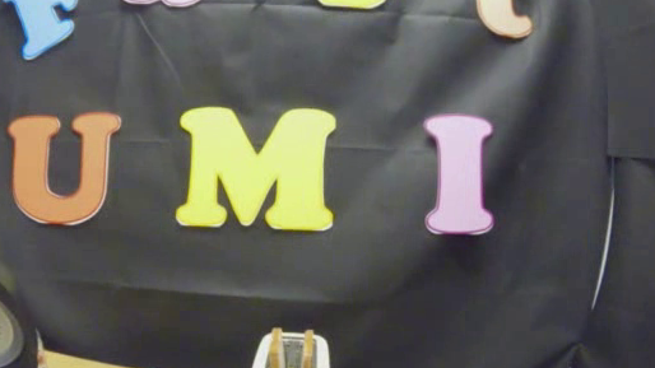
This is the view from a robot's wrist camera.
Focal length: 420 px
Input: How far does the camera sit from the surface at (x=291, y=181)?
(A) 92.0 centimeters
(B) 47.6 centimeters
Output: A
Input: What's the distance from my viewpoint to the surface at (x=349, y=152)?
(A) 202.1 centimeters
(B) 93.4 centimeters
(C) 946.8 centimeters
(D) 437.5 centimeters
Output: B
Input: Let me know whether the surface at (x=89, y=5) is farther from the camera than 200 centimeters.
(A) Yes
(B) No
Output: B
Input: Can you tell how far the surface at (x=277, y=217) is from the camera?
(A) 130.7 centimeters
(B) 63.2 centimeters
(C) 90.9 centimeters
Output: C
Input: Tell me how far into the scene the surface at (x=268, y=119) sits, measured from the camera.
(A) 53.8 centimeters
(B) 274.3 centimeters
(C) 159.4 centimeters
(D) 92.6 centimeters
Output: D
